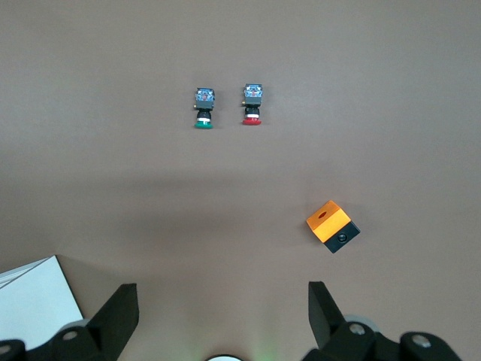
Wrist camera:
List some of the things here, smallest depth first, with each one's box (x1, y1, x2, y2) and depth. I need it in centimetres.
1. orange and black block: [307, 200, 360, 253]; 57.3 cm
2. small electronic component: [242, 83, 263, 126]; 58.2 cm
3. small electronic component: [194, 88, 215, 129]; 58.6 cm

